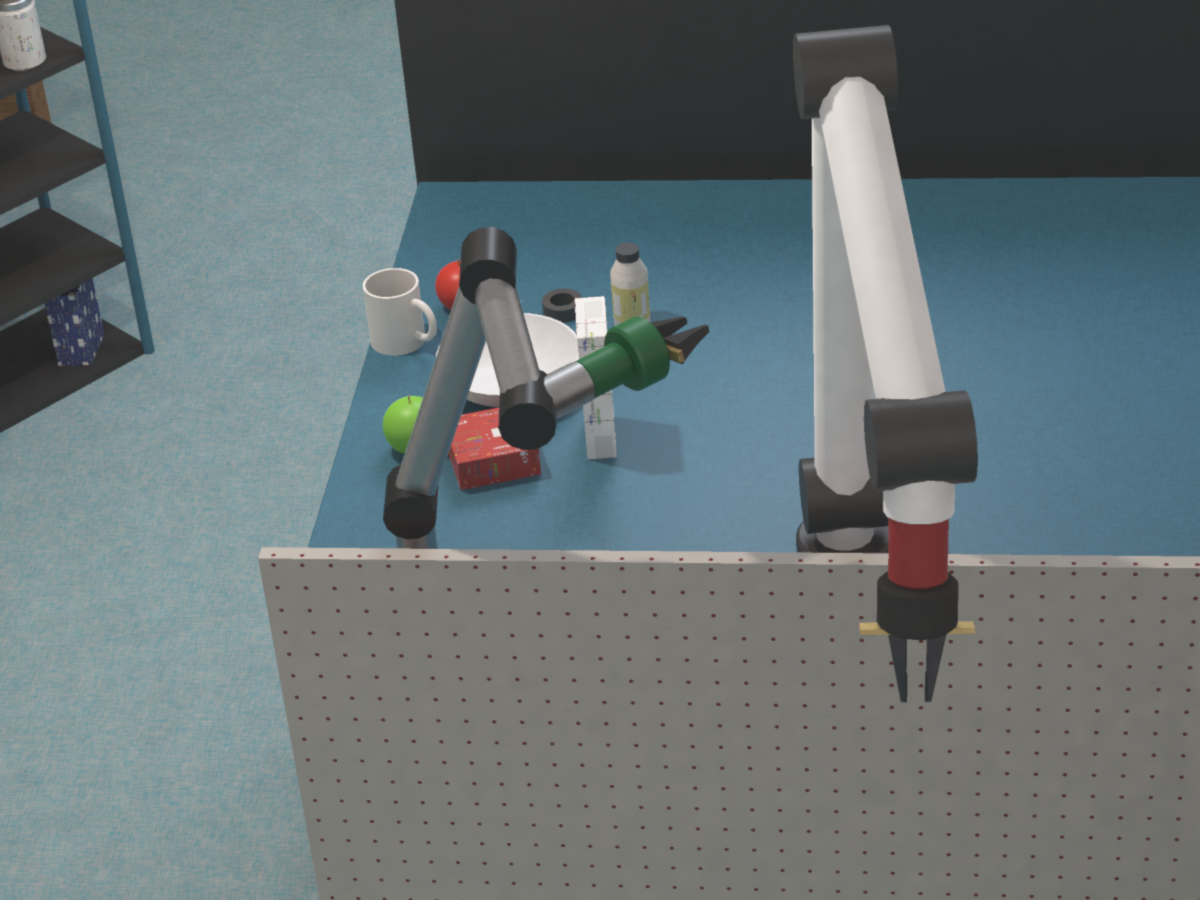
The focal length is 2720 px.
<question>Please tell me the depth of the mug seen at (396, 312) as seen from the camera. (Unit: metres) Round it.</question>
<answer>~3.5 m</answer>
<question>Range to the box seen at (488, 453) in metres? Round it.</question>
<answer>~3.3 m</answer>
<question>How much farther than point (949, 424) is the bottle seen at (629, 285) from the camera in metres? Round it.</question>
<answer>~1.0 m</answer>
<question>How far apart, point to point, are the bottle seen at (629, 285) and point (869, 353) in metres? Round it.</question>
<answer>~1.0 m</answer>
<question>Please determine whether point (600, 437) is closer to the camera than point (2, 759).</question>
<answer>Yes</answer>
